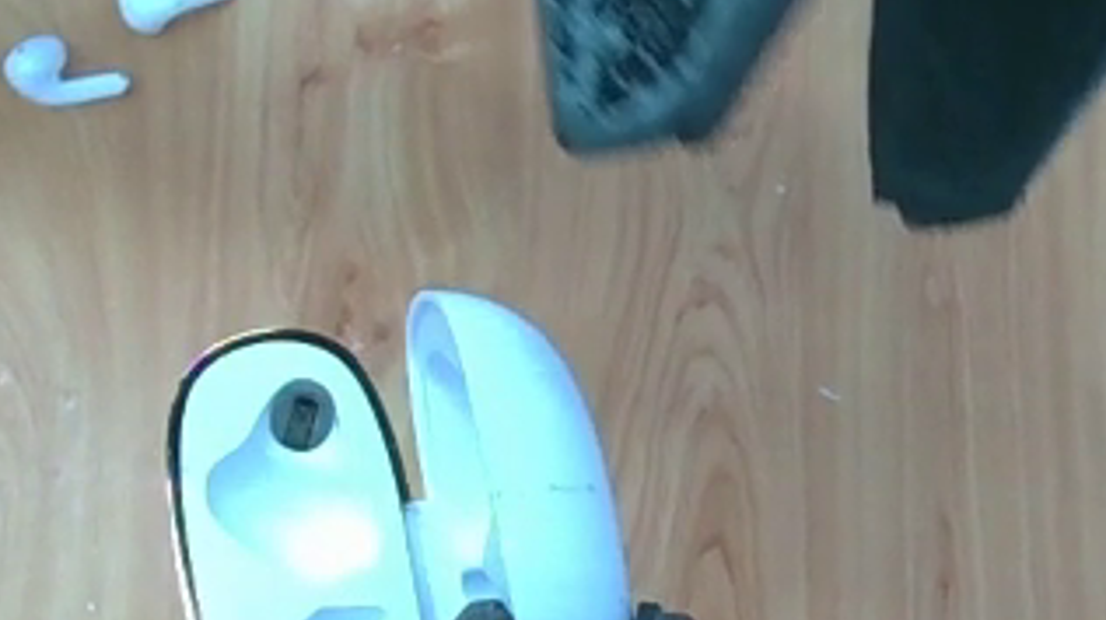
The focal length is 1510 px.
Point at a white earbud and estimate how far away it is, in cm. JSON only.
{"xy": [36, 61], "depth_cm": 40.4}
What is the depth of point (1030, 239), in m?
0.463
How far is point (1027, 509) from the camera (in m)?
0.442
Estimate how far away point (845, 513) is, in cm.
43.1
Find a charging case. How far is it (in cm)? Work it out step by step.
Position in the image: (337, 562)
Edges: (192, 613), (618, 531)
Apparent size = sqrt((618 - 192)^2 + (613 - 531)^2) = 434 px
True size: about 4.2 cm
Distance = focal length * true size / apparent size = 1510 * 4.2 / 434 = 14.6 cm
